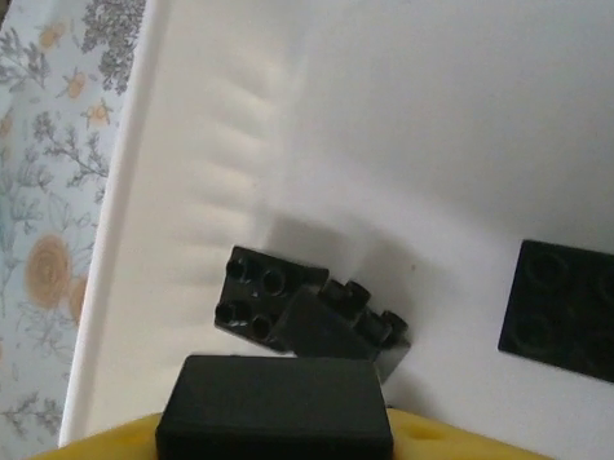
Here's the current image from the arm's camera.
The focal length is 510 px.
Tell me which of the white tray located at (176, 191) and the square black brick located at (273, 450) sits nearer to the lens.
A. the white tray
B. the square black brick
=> B
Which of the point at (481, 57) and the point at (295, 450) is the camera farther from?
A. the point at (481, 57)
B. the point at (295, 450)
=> A
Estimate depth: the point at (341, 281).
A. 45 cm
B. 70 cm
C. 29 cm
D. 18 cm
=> D
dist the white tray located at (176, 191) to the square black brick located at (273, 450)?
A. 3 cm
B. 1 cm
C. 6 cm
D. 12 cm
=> D
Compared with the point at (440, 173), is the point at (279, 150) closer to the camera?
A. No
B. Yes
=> A
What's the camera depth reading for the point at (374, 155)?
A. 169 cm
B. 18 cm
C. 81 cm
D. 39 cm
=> B
